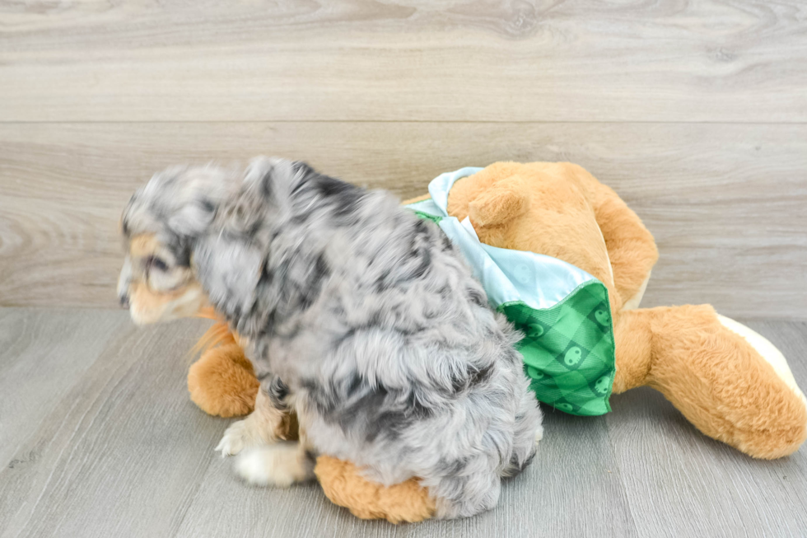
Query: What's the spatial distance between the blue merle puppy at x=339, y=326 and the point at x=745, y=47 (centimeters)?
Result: 37.3 centimetres
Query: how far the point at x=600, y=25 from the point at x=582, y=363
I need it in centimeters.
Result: 24.9 centimetres
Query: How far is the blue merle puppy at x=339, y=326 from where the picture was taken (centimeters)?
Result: 38.2 centimetres
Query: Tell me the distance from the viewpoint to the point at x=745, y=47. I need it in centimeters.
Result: 51.8 centimetres
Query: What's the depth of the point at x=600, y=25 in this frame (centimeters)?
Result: 51.4 centimetres
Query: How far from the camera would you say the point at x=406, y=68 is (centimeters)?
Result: 53.3 centimetres
